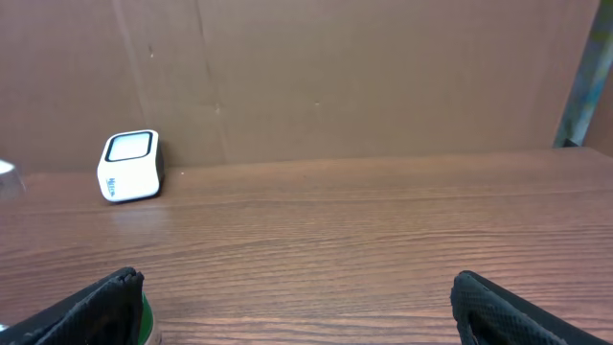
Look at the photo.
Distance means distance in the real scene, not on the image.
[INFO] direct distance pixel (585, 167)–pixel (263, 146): 588 mm.
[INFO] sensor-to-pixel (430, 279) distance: 334 mm.
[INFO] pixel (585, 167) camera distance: 544 mm.
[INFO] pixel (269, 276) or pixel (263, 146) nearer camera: Pixel (269, 276).
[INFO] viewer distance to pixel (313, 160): 639 mm.
